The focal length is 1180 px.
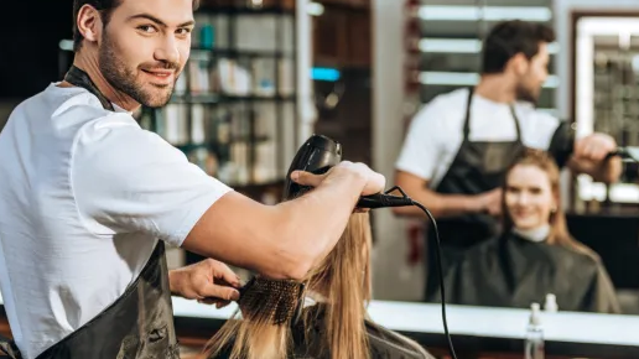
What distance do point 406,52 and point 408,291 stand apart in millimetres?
1459

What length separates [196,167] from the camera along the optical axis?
1.69m

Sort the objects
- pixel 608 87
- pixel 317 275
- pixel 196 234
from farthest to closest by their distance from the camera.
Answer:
1. pixel 608 87
2. pixel 317 275
3. pixel 196 234

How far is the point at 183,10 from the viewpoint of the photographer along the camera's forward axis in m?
1.80

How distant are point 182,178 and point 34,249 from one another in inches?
10.6

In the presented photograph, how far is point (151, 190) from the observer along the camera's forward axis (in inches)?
64.7

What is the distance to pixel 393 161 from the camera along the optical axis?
6.93 meters

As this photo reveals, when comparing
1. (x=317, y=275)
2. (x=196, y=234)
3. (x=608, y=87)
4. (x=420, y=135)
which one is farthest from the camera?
(x=608, y=87)

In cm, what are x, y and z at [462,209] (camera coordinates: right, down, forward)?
(57, 12, 474)

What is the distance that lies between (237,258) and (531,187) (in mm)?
2632

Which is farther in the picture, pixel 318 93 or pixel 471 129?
pixel 318 93

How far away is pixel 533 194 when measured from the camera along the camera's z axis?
13.6 feet

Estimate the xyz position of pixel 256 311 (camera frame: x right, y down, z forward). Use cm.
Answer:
(-12, 25, 226)

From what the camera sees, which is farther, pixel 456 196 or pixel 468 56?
pixel 468 56

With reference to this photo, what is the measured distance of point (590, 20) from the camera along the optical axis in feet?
20.7

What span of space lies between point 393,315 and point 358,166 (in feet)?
4.79

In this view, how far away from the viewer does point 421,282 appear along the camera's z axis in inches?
263

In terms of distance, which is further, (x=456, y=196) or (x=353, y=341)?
(x=456, y=196)

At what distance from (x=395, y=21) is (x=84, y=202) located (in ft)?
18.2

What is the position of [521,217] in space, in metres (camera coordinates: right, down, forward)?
(0.71, 0.13, 4.18)

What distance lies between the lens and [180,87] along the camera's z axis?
692 cm

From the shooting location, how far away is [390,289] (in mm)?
6671

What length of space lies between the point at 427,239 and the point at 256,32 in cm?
249
